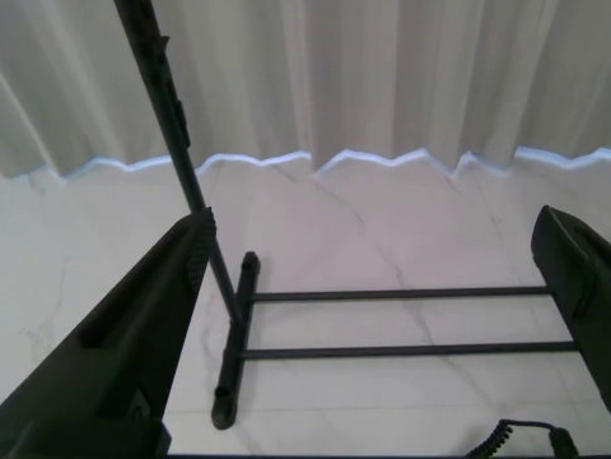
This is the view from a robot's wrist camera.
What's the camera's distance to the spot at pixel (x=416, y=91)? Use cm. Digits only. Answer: 115.5
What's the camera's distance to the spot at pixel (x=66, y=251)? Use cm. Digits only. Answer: 114.0
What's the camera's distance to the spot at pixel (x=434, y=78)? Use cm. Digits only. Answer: 113.4
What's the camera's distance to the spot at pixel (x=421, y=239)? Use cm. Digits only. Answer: 106.7
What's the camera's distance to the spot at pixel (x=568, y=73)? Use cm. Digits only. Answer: 109.2
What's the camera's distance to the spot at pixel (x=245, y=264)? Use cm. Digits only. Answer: 101.9
